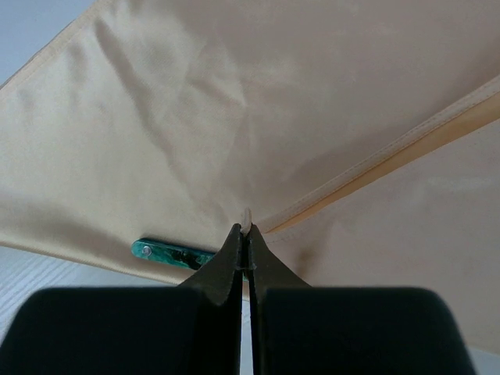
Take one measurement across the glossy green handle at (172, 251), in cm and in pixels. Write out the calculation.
Physical span: about 1.4 cm
Edges: (170, 264), (174, 243)
Span in the image = sqrt((174 - 170)^2 + (264 - 243)^2) = 21 px
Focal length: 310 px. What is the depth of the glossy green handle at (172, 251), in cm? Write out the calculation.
Distance = focal length * physical span / span in the image = 310 * 1.4 / 21 = 20.7 cm
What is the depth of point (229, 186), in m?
0.20
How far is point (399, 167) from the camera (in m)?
0.18
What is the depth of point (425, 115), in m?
0.17
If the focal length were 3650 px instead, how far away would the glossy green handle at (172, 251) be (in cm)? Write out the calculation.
Distance = focal length * physical span / span in the image = 3650 * 1.4 / 21 = 243.3 cm
